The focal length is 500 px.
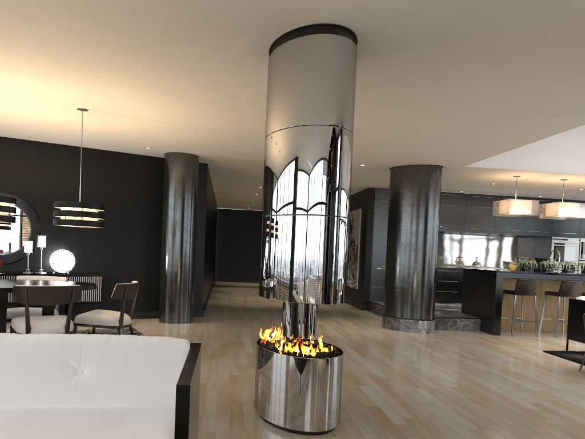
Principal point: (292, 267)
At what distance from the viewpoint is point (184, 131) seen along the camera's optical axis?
6535 mm

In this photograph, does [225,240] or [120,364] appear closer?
[120,364]

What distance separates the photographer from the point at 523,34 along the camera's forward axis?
3.33m

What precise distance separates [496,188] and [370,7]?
8.33 metres

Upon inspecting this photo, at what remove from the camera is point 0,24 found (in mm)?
3529

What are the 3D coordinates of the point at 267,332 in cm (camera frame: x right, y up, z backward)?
(-20, -51, -397)

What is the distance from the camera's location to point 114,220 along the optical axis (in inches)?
323

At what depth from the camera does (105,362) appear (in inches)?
91.2

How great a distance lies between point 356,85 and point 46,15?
2480 mm

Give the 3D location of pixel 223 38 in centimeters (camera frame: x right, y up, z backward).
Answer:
(-49, 164, -360)

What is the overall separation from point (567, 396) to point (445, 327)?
400 centimetres

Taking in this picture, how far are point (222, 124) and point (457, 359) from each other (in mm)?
4057

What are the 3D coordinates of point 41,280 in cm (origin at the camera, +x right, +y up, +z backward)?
(-297, -15, -599)

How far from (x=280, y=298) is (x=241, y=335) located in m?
3.91

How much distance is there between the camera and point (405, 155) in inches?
296

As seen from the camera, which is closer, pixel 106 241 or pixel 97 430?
pixel 97 430

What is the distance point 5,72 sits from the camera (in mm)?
4535

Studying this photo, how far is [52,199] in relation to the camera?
774 cm

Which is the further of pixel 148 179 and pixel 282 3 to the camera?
pixel 148 179

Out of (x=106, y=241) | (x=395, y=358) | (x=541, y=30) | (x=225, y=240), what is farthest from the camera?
(x=225, y=240)

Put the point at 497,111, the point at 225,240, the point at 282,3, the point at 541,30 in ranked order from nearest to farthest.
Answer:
1. the point at 282,3
2. the point at 541,30
3. the point at 497,111
4. the point at 225,240

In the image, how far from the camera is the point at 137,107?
5518mm

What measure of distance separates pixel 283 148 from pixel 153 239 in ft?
18.3
